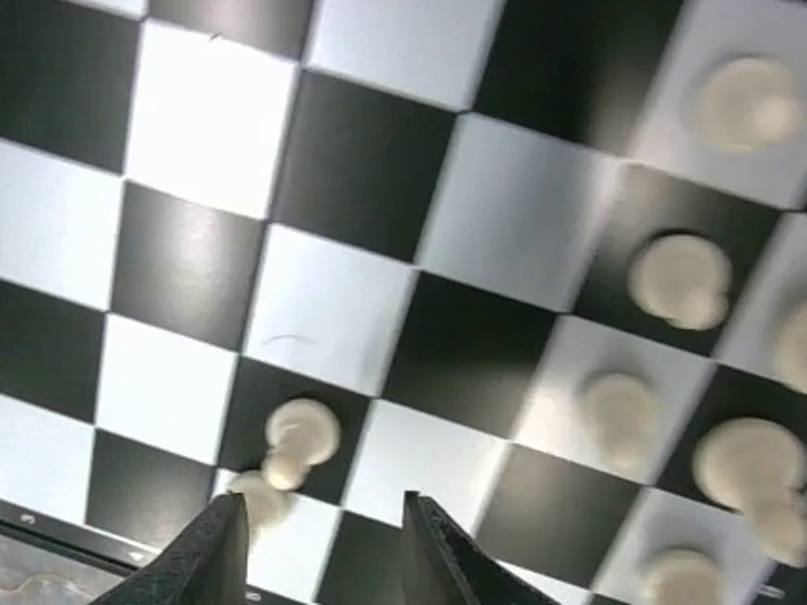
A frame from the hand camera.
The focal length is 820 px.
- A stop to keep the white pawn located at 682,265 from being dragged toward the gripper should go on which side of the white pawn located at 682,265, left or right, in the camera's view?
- Left.
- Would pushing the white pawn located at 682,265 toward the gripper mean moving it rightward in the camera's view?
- No.
